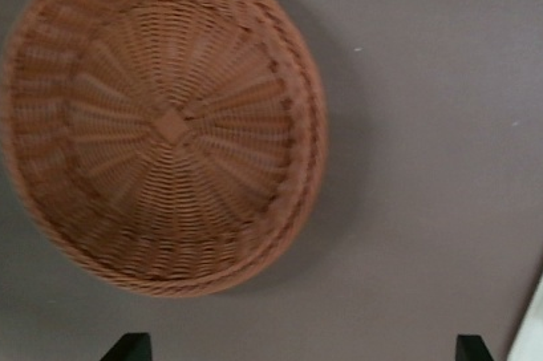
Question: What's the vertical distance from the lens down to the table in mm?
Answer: The camera is at 453 mm.

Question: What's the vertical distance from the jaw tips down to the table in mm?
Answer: The drop is 305 mm.

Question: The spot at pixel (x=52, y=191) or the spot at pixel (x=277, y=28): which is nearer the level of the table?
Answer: It's the spot at pixel (x=52, y=191).

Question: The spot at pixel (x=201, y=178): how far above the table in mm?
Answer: Its height is 16 mm.

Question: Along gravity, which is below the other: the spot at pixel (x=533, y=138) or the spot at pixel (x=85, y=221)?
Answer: The spot at pixel (x=533, y=138) is lower.

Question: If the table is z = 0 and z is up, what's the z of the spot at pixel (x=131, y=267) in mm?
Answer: It's 44 mm up.

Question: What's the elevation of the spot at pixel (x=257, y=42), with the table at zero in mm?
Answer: It's 16 mm up.

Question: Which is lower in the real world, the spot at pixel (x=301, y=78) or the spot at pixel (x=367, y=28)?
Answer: It's the spot at pixel (x=367, y=28).

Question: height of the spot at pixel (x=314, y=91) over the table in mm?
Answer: Its height is 56 mm.

